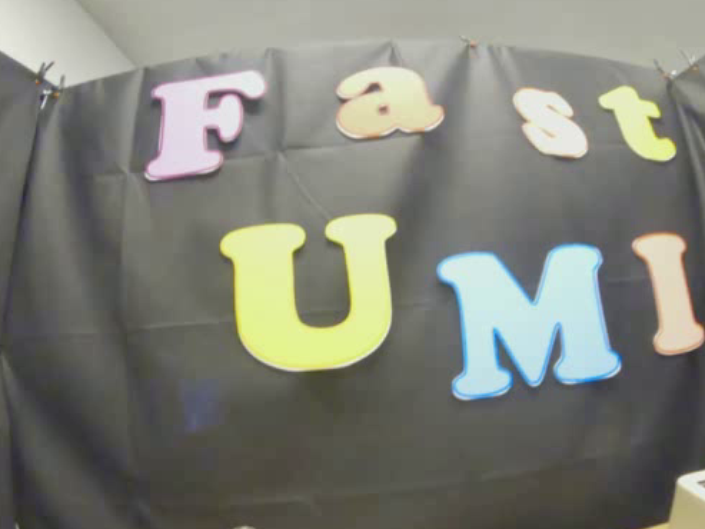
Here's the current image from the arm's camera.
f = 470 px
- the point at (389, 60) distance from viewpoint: 115.1 centimetres
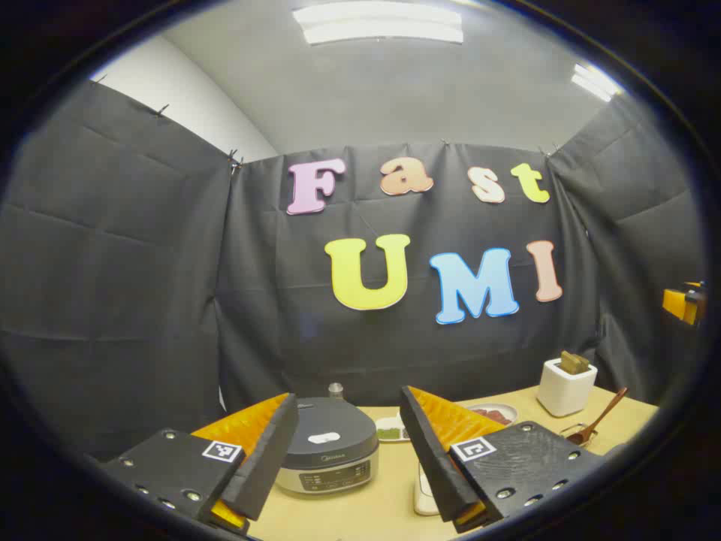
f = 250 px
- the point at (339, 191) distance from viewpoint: 110.3 centimetres
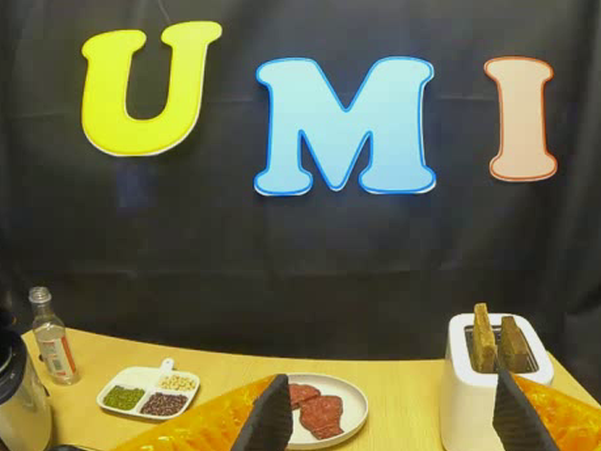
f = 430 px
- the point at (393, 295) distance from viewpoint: 89.3 centimetres
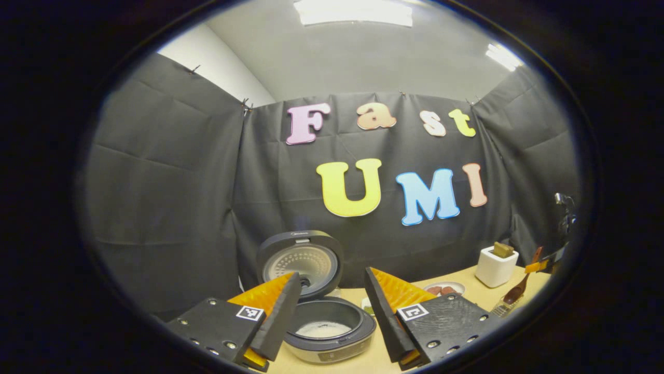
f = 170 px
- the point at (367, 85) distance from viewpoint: 230.0 centimetres
